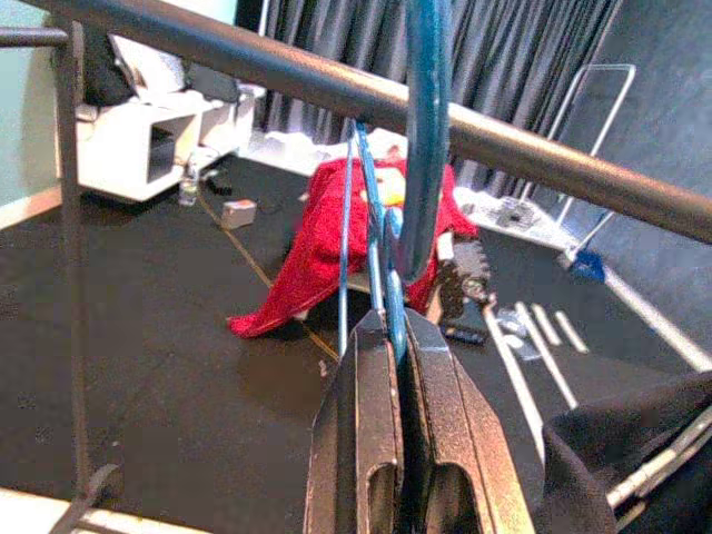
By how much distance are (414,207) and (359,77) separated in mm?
123

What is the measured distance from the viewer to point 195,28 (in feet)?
0.532

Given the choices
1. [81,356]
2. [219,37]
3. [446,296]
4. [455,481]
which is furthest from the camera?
[446,296]

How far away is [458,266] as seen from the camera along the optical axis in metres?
1.165

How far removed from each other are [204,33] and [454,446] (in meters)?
0.162

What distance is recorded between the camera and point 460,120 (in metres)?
0.171

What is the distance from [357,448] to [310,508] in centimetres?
1.2

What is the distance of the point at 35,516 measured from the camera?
2.665 ft

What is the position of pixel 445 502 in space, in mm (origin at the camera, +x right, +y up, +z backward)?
(13, -35, -66)

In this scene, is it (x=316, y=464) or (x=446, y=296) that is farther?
(x=446, y=296)

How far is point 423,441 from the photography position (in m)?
0.068

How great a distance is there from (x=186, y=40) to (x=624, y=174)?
17.8 cm

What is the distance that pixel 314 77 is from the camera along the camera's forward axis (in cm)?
16.6

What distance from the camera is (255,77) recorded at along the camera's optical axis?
172 mm

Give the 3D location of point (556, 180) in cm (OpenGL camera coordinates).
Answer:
(8.1, 3.3, -18.3)

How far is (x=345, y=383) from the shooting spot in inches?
3.03

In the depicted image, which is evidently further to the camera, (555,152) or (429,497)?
(555,152)
